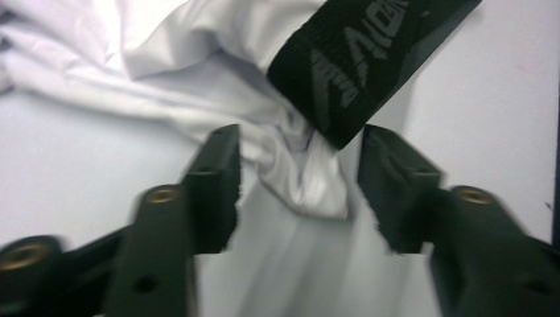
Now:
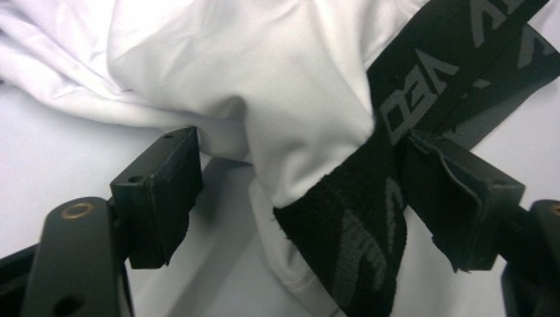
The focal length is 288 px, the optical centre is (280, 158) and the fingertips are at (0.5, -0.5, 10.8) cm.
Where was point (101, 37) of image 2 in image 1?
[112, 41]
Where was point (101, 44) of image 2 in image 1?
[113, 46]
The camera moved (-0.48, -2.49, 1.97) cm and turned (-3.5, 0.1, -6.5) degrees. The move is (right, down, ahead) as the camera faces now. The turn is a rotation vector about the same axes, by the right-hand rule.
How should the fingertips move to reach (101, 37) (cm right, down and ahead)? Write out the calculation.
In image 1: (112, 41)
Lens distortion: small
Corrected for the turn = (112, 41) rotated by (3.5, -0.1, 6.5) degrees = (122, 1)
Parallax in y = 1 - 37 = -36 px
Pixels from centre = 1 - 158 = -157 px
Depth = (focal length * move down - pixels from centre * move ahead) / parallax = (288 * (-2.49) - (-157) * 1.97) / (-36) = (-717.12 - (-309.29)) / (-36) = -407.83 / (-36) = 11.3 cm
Right of the camera = (x - centre x) * depth / focal length = (101 - 280) * 11.3 / 288 = -7.0 cm
Down from the camera = (y - centre y) * depth / focal length = (37 - 158) * 11.3 / 288 = -4.7 cm
From the fingertips = (right, down, depth) - fingertips = (-7.0, -4.7, 11.3) - (0.5, -0.5, 10.8) = (-7.5, -4.2, 0.5) cm
Between the fingers? no
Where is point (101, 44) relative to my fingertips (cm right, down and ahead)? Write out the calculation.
In image 1: (113, 46)
Lens distortion: small
Corrected for the turn = (113, 46) rotated by (3.5, -0.1, 6.5) degrees = (123, 6)
Parallax in y = 6 - 44 = -38 px
Pixels from centre = 6 - 158 = -152 px
Depth = (focal length * move down - pixels from centre * move ahead) / parallax = (288 * (-2.49) - (-152) * 1.97) / (-38) = (-717.12 - (-299.44)) / (-38) = -417.68 / (-38) = 11.0 cm
Right of the camera = (x - centre x) * depth / focal length = (101 - 280) * 11.0 / 288 = -6.8 cm
Down from the camera = (y - centre y) * depth / focal length = (44 - 158) * 11.0 / 288 = -4.4 cm
From the fingertips = (right, down, depth) - fingertips = (-6.8, -4.4, 11.0) - (0.5, -0.5, 10.8) = (-7.3, -3.9, 0.2) cm
Between the fingers? no
